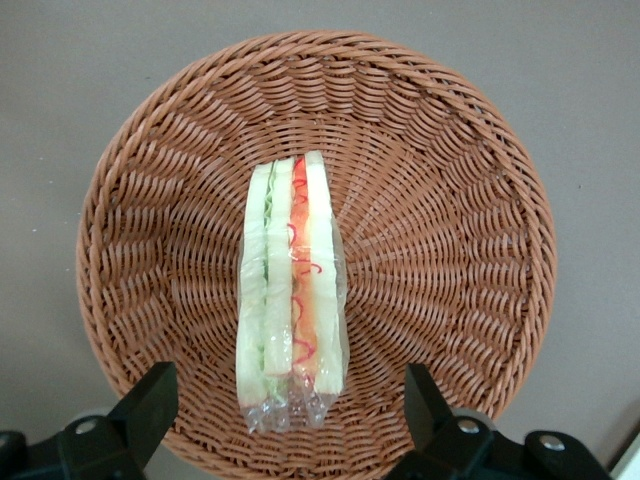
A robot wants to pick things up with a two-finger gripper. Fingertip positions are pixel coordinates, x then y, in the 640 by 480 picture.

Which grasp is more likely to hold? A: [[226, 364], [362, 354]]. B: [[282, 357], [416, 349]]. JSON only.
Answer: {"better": "A", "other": "finger_hits_object"}

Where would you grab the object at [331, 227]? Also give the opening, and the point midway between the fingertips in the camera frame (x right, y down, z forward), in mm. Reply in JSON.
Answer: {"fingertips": [[227, 350], [359, 327]], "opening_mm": 65, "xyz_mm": [-15, 46, 189]}

